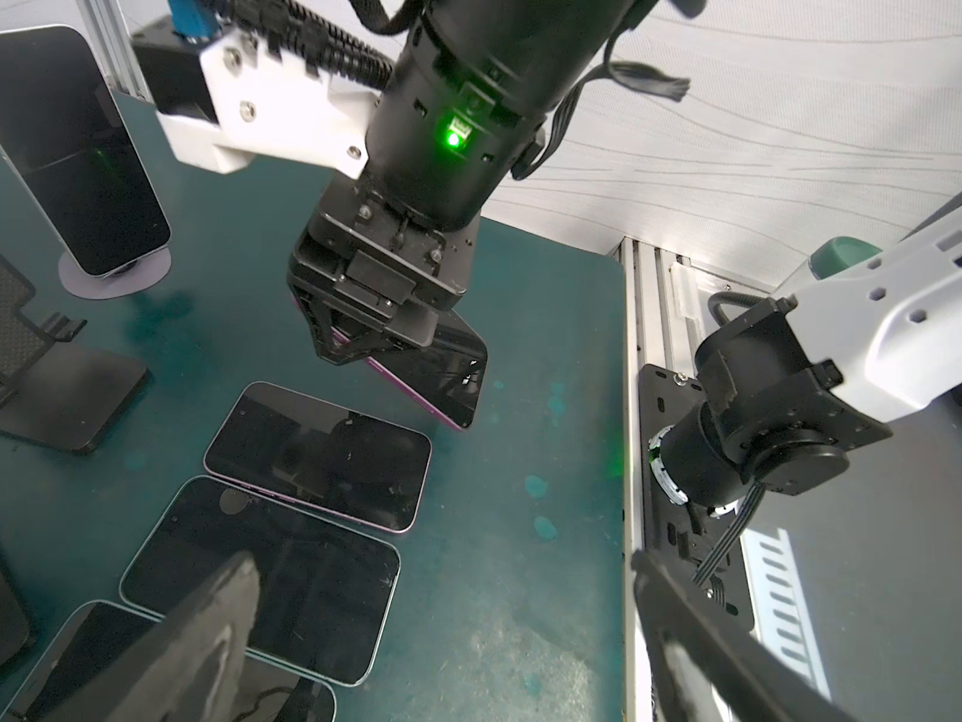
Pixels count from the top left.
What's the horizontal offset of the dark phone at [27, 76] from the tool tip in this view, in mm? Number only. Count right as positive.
-244
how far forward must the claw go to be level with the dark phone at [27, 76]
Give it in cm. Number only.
22.2
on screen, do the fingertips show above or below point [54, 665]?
above
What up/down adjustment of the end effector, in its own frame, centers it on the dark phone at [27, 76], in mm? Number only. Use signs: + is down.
-114
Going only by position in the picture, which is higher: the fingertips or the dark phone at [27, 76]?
the dark phone at [27, 76]
